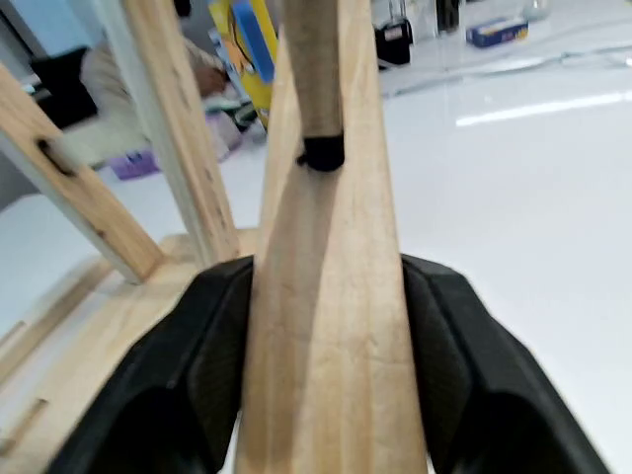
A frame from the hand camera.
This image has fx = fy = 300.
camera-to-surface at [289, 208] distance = 9.7 cm
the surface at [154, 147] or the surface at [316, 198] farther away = the surface at [154, 147]
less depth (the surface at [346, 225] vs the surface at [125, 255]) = the surface at [346, 225]
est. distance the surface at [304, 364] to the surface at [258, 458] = 2.3 cm
